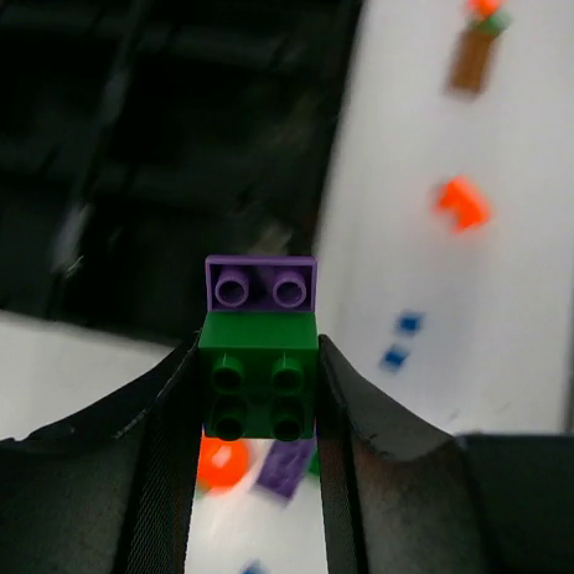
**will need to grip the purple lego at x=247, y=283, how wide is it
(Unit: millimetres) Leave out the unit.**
16

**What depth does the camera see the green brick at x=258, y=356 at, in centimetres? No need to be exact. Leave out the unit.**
13

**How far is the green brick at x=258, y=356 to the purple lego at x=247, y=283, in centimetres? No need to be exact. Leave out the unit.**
2

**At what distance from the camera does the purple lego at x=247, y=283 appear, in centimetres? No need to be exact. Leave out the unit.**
14

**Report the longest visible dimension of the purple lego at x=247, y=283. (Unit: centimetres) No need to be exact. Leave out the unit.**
3

